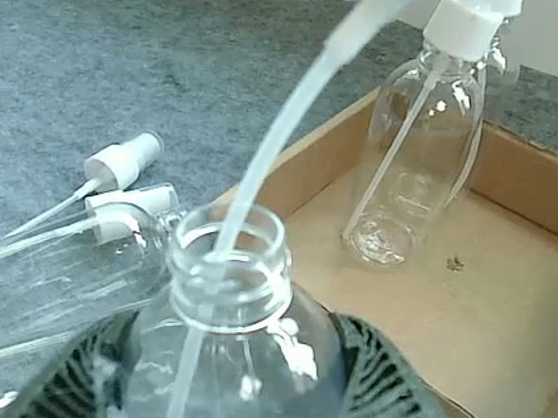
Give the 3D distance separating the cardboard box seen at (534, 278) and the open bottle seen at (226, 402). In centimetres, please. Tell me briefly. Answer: I'd say 22.3 cm.
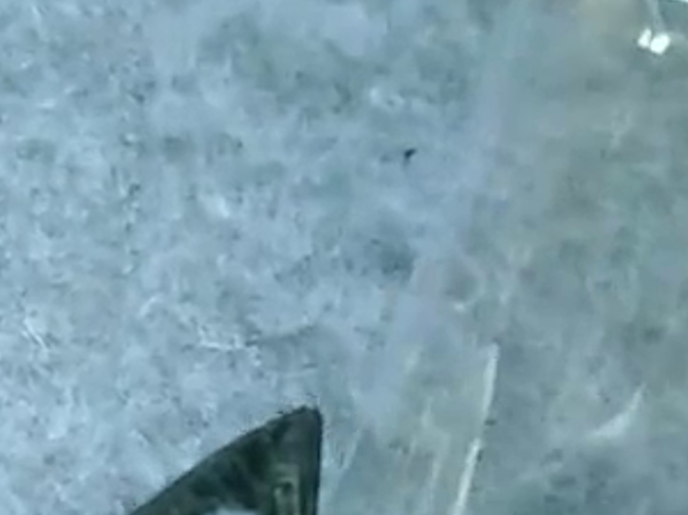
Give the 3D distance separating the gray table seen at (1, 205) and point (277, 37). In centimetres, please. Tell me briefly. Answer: I'd say 5.2 cm.
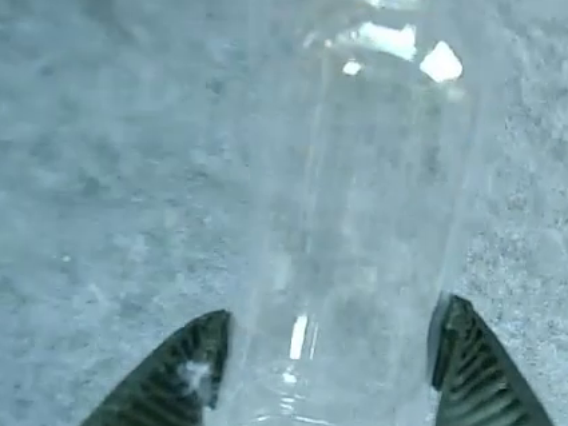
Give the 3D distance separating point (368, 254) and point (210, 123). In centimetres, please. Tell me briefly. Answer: I'd say 6.9 cm.
